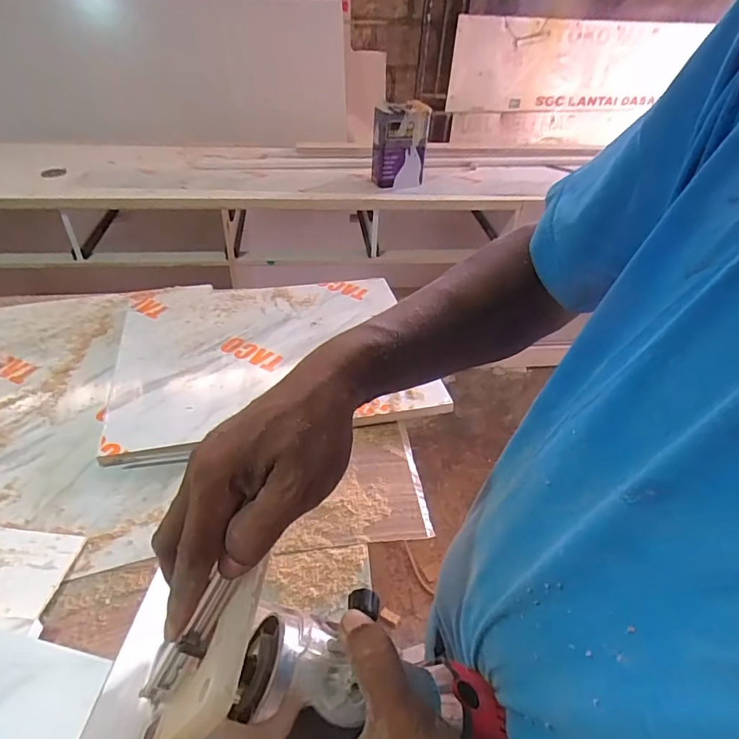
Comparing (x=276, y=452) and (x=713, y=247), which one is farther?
(x=276, y=452)

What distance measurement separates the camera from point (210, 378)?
2.515 feet

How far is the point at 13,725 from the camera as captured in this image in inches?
15.83

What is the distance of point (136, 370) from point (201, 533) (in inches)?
23.54

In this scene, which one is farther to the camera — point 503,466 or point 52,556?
point 52,556

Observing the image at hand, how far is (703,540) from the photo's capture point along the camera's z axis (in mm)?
183

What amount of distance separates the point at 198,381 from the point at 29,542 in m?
0.30

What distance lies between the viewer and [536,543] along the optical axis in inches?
10.46

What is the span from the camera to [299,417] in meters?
0.25

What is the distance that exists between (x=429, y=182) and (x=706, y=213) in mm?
1719

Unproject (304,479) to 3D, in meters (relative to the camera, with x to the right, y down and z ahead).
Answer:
(-0.032, 0.053, 0.239)

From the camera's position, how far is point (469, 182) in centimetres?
185.5

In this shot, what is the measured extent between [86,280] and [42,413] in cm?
131.9

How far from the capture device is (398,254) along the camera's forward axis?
1833 mm

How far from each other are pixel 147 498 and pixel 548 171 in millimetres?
1984

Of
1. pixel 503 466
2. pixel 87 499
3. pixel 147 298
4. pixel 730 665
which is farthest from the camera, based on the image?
pixel 147 298

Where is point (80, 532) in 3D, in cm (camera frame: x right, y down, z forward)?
(-34.4, 19.3, 58.2)

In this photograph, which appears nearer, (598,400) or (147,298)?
(598,400)

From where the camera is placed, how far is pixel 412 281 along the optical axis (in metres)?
2.00

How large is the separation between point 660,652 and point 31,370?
917 millimetres

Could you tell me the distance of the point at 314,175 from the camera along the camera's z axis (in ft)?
6.00

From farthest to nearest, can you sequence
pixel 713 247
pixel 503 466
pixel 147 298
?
1. pixel 147 298
2. pixel 503 466
3. pixel 713 247

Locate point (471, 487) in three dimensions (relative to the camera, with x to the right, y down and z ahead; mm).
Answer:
(354, 407, 1695)
